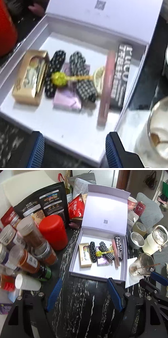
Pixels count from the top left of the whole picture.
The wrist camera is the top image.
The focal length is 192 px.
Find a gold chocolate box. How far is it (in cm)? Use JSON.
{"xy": [30, 80], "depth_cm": 33.1}
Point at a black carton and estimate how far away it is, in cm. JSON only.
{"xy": [120, 76], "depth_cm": 32.5}
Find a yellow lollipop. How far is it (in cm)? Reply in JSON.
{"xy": [58, 79], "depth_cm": 32.4}
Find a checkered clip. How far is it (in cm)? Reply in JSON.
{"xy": [83, 76], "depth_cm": 31.9}
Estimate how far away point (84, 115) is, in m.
0.331
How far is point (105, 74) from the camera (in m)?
0.332
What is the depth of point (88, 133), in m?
0.315
